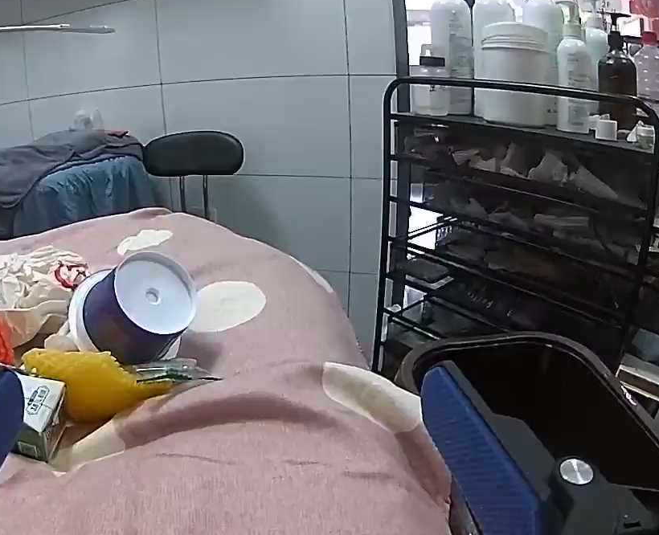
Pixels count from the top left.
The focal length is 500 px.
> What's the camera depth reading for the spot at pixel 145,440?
10.3 in
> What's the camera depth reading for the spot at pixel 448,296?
33.7 in
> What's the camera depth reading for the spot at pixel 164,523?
7.3 in
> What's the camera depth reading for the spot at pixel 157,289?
12.8 in
